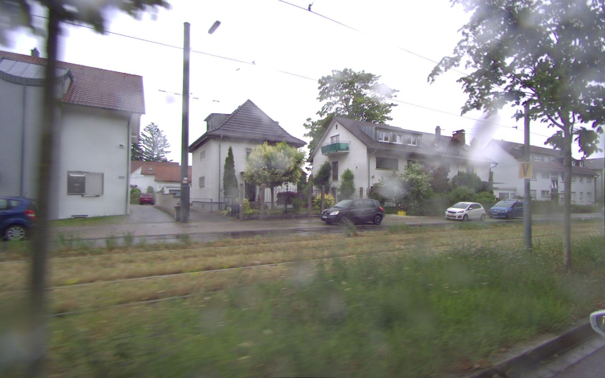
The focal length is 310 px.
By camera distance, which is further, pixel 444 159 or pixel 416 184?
pixel 444 159

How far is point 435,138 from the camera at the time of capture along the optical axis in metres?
41.9

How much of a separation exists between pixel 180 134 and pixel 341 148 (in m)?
19.7

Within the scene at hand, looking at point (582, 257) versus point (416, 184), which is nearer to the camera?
point (582, 257)

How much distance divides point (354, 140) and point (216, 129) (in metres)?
14.3

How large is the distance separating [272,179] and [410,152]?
18.1 metres

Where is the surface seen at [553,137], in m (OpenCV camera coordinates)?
(4.75, -1.00, 5.93)

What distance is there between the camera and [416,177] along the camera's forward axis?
86.7 ft

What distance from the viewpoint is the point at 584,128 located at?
5602 millimetres

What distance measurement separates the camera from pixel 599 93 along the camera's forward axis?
16.9 ft

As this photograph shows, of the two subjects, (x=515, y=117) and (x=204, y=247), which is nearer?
(x=515, y=117)

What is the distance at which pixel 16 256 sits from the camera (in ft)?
24.3

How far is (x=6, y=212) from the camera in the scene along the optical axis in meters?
11.1

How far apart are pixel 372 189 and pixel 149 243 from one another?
25.6 m

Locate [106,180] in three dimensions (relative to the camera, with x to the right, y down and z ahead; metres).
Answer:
(-13.14, -0.68, 20.52)

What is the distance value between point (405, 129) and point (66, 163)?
36.2m

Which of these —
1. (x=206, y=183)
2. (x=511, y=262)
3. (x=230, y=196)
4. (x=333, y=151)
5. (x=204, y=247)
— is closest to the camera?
(x=511, y=262)

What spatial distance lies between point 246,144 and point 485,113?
943 inches

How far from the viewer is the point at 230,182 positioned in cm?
2624

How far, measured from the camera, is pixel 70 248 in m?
8.22

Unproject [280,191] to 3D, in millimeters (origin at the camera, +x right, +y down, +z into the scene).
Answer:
(-2090, 9, 26751)

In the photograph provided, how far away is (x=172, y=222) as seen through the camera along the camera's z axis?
17.4 meters

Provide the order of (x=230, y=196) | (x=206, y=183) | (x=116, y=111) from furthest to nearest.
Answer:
(x=206, y=183) > (x=230, y=196) > (x=116, y=111)
